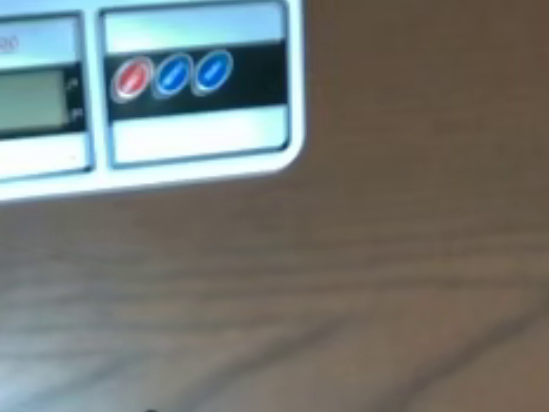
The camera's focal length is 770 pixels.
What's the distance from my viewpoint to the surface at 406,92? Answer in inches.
roughly 12.6 in
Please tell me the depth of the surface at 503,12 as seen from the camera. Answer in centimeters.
roughly 33.2 cm
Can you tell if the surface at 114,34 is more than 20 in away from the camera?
no
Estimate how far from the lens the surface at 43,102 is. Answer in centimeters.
roughly 25.4 cm
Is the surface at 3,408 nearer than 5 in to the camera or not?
no
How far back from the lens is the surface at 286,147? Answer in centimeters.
roughly 28.9 cm
